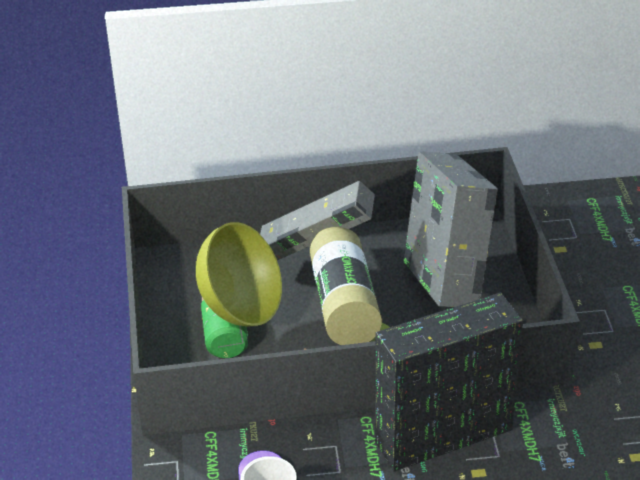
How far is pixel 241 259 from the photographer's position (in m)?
2.06

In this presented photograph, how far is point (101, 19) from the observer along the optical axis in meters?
4.44

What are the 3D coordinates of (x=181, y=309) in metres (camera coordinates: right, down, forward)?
(-0.207, 0.104, 2.116)

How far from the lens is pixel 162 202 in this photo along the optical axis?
2176 mm

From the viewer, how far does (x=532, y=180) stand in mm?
2625

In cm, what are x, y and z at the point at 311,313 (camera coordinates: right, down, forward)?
(-1.3, 10.9, 210.4)

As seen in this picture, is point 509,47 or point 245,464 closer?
point 245,464

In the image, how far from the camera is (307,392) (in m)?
1.92

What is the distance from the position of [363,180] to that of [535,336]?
1.402 feet

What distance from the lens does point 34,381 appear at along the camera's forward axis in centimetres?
324.4

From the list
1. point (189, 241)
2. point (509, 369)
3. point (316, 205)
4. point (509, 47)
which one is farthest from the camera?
point (509, 47)

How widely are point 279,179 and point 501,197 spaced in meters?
0.36

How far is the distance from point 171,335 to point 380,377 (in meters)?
0.40

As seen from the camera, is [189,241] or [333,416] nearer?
[333,416]

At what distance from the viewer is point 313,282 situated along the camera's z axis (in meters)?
2.16

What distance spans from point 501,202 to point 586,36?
0.38 meters

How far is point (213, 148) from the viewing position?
2498 mm
